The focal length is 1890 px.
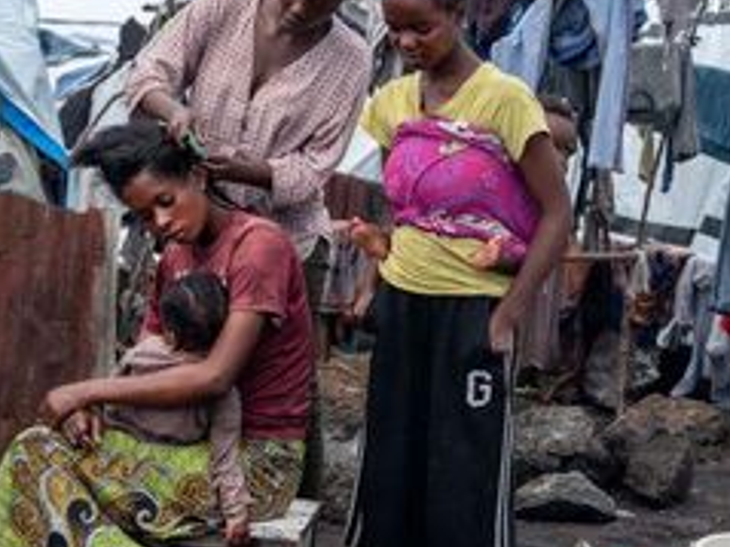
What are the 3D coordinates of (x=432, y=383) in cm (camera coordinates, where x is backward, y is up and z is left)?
(-472, -27, -16)

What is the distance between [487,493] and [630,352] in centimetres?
468

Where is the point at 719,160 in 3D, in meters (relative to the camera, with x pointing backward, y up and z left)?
(-10.13, 0.59, -1.83)

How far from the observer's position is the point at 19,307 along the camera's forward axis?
21.8 feet

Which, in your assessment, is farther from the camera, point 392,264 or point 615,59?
point 615,59

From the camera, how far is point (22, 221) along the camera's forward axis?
6.64 metres

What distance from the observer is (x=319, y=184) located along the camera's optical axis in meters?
5.10

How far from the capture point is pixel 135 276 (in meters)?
7.71

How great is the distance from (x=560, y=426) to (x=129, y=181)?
3.97 meters

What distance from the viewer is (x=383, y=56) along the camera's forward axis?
10.5m

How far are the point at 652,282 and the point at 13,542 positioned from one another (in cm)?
537

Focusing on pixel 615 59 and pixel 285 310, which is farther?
pixel 615 59

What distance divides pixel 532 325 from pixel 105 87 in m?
4.86

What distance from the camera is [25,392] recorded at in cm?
665

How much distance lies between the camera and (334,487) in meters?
6.77

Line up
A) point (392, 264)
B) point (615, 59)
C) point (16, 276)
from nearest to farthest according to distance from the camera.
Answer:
point (392, 264) → point (16, 276) → point (615, 59)

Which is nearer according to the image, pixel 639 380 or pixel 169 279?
pixel 169 279

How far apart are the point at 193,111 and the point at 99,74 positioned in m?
9.17

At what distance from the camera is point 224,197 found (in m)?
5.09

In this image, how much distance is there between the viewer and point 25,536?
4.78m

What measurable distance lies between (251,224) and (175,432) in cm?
57

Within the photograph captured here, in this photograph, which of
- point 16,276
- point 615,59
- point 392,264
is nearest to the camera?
point 392,264

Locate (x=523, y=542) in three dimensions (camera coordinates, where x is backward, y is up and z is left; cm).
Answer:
(-687, -95, -56)
